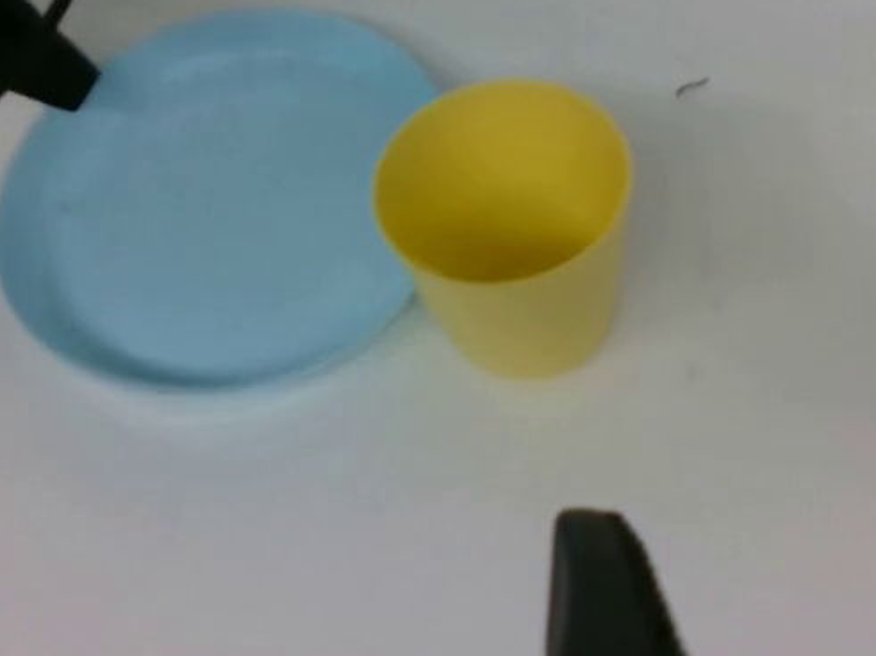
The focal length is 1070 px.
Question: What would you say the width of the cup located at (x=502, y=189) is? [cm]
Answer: 7.5 cm

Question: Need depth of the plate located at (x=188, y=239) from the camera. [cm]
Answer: 44.8 cm

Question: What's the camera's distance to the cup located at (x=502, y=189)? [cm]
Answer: 37.7 cm

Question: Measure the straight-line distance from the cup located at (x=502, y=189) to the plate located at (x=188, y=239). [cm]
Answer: 14.0 cm

